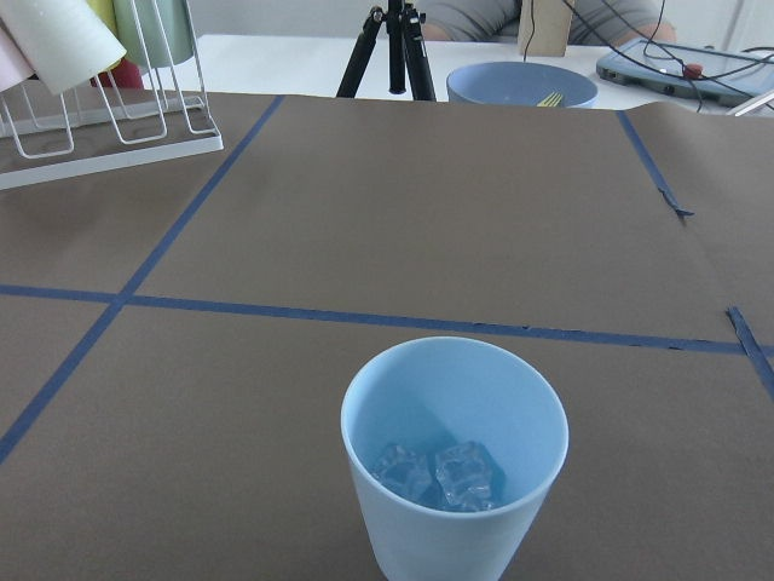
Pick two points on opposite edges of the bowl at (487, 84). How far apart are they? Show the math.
Real size ≈ 19.7 cm
Edge pixels: (446, 80), (595, 86)
Size in the image = √((595 - 446)² + (86 - 80)²) = 149 px
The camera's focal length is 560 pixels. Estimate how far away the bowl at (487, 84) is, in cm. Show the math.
Depth = focal length · real size / size in the image = 560 · 19.7 / 149 = 74.0 cm
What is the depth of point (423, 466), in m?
0.234
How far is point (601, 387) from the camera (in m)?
0.315
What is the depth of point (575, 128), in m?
0.606
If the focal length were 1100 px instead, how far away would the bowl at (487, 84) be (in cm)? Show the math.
Depth = focal length · real size / size in the image = 1100 · 19.7 / 149 = 145.4 cm
